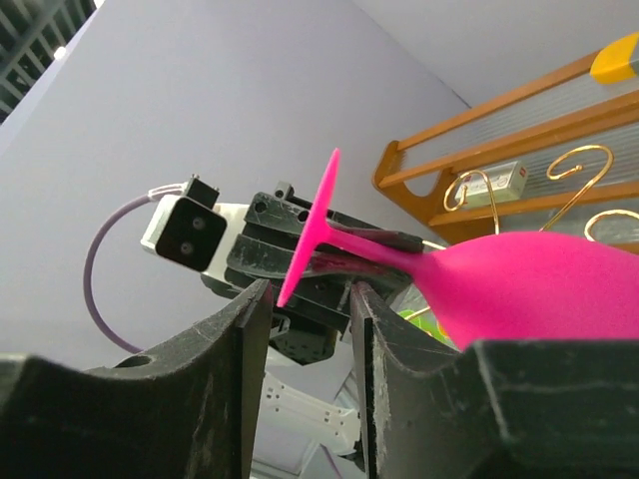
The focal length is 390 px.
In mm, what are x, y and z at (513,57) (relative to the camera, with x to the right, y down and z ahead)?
(377, -362, 785)

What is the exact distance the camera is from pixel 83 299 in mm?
760

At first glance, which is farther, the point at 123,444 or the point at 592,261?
the point at 592,261

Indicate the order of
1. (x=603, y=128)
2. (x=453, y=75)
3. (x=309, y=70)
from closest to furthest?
(x=603, y=128), (x=309, y=70), (x=453, y=75)

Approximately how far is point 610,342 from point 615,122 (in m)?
0.645

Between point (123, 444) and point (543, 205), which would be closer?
point (123, 444)

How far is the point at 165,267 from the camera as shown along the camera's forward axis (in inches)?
31.71

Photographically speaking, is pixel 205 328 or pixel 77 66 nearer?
pixel 205 328

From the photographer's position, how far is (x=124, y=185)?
0.763 meters

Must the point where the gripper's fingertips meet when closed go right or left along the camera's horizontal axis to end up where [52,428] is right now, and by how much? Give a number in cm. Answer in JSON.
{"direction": "left", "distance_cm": 2.0}

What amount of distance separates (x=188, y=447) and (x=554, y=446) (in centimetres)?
5.4

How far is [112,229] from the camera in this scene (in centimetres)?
76.5

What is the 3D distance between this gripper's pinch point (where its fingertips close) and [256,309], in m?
0.044

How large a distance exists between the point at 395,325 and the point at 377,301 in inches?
0.74

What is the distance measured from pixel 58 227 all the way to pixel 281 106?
49.9cm

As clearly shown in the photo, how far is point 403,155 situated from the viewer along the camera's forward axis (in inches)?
28.99

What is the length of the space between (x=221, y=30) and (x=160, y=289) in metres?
0.545

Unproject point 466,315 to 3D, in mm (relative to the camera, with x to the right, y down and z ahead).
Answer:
(60, 34, 169)

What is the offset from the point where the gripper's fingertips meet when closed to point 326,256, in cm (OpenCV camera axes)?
(0.3, -0.7, 4.6)

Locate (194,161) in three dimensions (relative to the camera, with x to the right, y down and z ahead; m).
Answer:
(-0.271, -0.154, 0.801)

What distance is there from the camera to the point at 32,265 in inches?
28.55

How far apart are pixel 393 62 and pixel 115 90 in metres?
0.606

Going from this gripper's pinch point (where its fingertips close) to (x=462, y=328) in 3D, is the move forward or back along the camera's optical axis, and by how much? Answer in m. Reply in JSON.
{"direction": "forward", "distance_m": 0.022}

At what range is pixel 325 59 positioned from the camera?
87.1cm

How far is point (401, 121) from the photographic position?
0.949m

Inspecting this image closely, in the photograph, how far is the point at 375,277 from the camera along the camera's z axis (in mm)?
183

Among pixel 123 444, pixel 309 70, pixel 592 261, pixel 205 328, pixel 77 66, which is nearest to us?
pixel 123 444
